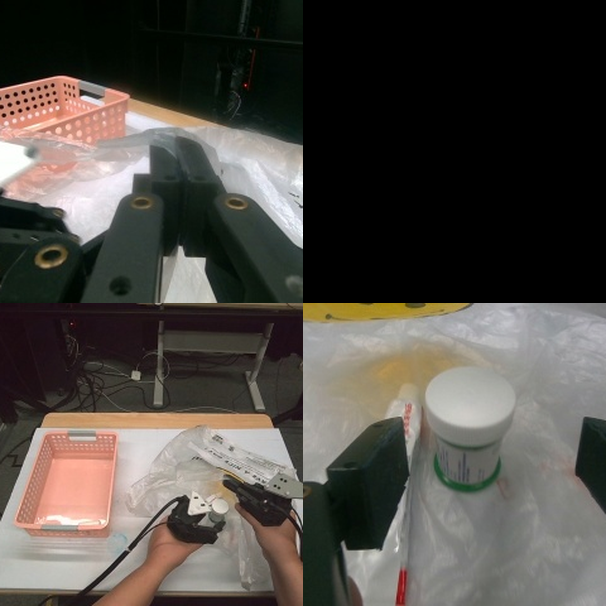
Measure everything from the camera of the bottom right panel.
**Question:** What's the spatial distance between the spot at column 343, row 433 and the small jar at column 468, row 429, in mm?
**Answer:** 92 millimeters

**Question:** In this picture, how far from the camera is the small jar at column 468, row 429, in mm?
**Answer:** 111 millimeters

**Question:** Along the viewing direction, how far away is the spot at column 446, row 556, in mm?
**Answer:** 129 millimeters

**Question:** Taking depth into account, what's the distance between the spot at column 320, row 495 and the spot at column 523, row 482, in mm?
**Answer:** 109 millimeters

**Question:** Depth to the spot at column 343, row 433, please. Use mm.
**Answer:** 170 millimeters

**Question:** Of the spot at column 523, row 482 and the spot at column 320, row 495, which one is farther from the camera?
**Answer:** the spot at column 523, row 482

